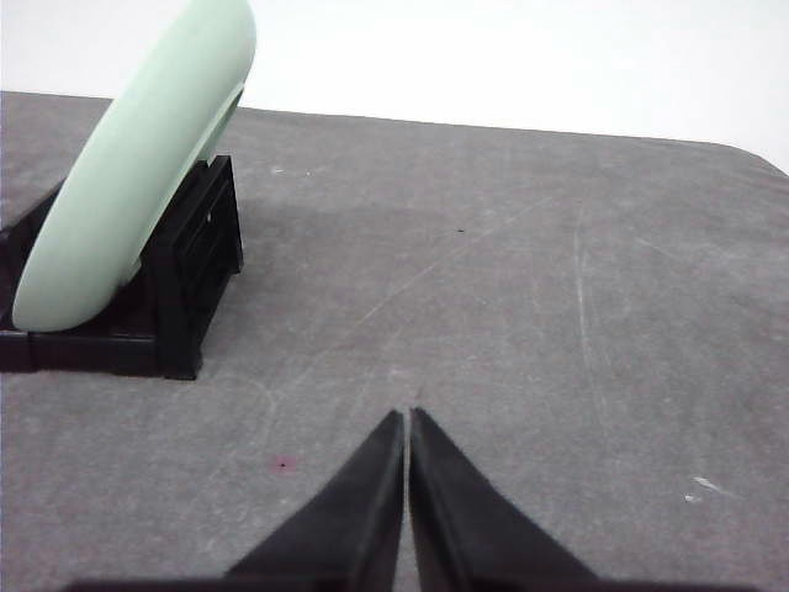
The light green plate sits 21.2 centimetres from the camera.
